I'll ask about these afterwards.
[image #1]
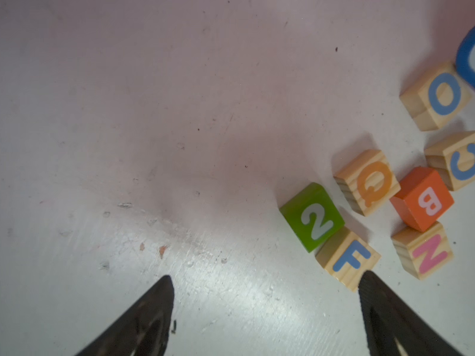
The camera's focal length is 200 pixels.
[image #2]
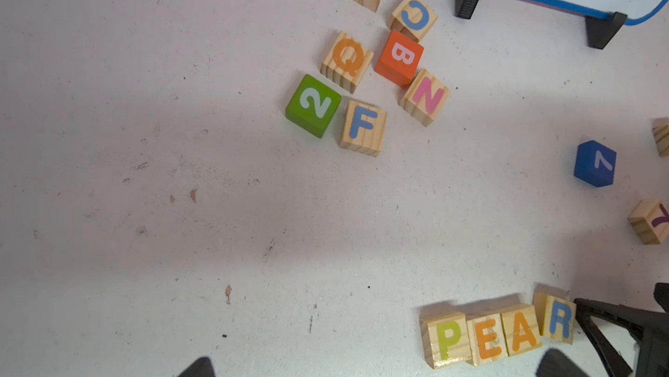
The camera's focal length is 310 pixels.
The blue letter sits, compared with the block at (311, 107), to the right in the photo.
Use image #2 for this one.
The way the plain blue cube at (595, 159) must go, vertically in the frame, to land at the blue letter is up.
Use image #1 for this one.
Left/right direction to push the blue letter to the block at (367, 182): left.
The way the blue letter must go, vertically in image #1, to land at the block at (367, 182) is down.
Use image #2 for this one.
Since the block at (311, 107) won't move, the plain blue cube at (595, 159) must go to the left in the image to meet it.
